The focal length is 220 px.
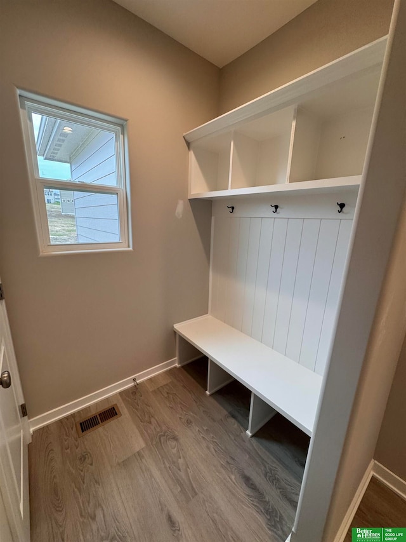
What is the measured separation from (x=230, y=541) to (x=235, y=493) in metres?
0.20

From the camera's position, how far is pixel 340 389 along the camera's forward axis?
72cm

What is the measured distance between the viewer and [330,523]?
90 centimetres

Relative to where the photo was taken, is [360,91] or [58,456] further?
[58,456]

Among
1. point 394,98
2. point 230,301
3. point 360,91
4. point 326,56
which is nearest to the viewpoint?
point 394,98

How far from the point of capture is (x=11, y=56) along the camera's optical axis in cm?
118

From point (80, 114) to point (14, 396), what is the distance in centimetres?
180

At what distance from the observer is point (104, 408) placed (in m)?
1.78

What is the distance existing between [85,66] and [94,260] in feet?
4.01

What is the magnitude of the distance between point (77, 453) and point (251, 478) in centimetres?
111

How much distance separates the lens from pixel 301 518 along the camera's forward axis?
0.96 meters

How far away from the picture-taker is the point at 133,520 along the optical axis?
1129mm

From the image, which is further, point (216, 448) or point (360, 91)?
point (216, 448)

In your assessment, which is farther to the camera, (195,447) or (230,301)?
(230,301)

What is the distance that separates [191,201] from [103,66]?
41.6 inches

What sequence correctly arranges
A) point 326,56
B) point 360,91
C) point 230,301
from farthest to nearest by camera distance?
point 230,301, point 326,56, point 360,91

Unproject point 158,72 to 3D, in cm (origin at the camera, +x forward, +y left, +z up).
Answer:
(165, 33, 148)

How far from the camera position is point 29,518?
111cm

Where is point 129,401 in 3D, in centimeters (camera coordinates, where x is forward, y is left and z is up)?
(185, 61, -109)

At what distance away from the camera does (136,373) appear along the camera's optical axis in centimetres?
204

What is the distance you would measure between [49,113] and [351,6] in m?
1.85

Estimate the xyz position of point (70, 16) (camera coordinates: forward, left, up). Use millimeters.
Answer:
(1290, 776, 1485)

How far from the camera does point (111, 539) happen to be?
3.49 feet
